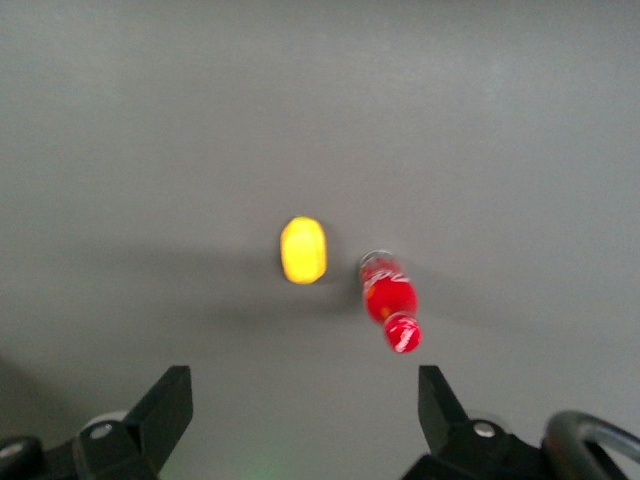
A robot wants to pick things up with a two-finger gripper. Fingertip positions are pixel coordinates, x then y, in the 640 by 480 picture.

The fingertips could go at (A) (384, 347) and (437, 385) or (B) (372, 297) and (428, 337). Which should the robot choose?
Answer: B

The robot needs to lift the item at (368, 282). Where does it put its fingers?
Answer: [[362, 319], [432, 315]]

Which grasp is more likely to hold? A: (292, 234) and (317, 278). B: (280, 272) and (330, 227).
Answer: B

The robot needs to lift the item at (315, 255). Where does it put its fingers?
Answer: [[275, 249], [333, 248]]

